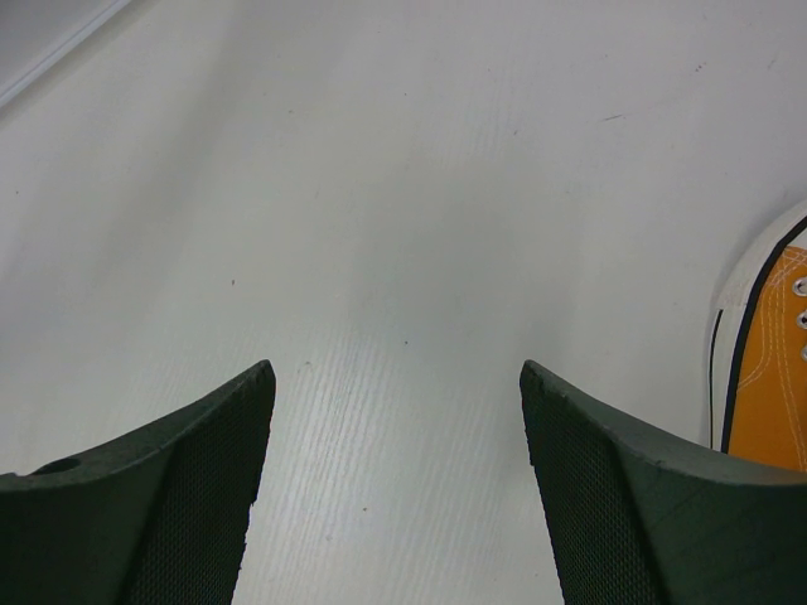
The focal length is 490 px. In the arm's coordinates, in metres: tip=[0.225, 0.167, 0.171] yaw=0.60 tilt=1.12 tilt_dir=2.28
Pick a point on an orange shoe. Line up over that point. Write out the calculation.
Orange shoe: at (772, 378)
Going straight down, the gripper lands at: (454, 400)
Offset right in the image ≈ 0.160 m
Offset up in the image ≈ 0.005 m
Image right, in the arm's axes = (cos(yaw), sin(yaw)) = (cos(0.60), sin(0.60)) = (0.825, 0.565)
Image up, in the arm's axes = (-sin(yaw), cos(yaw)) = (-0.565, 0.825)
Move = offset right × image right + offset up × image up = 0.160 × (0.825, 0.565) + 0.005 × (-0.565, 0.825) = (0.129, 0.095) m
New position = tip + move = (0.225, 0.167) + (0.129, 0.095) = (0.354, 0.262) m
Length of the move = √(0.129² + 0.095²) = 0.160 m
Lined up to begin with (within 0.02 m)? 0.160 ≥ 0.02, so no
